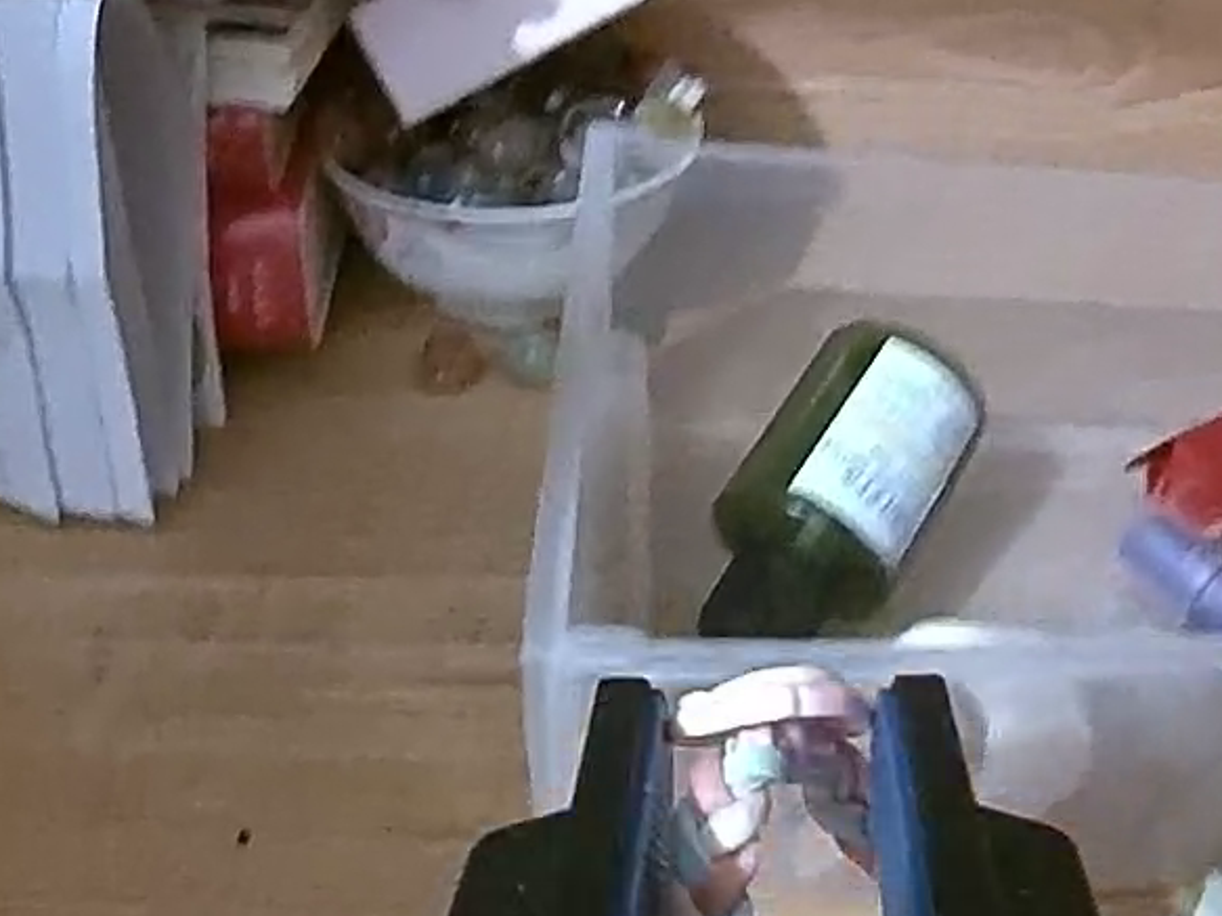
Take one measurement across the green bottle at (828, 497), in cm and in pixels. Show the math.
Real span ≈ 3.8 cm
Edges: (749, 451), (912, 546)
Apparent span = √((912 - 749)² + (546 - 451)²) = 189 px
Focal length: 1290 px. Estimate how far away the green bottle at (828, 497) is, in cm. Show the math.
Depth = focal length · real span / apparent span = 1290 · 3.8 / 189 = 25.9 cm
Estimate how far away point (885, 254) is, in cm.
31.6
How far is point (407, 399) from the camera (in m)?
0.33
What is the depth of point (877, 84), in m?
0.42
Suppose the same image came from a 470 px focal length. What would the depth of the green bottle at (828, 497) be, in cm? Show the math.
Depth = focal length · real span / apparent span = 470 · 3.8 / 189 = 9.4 cm
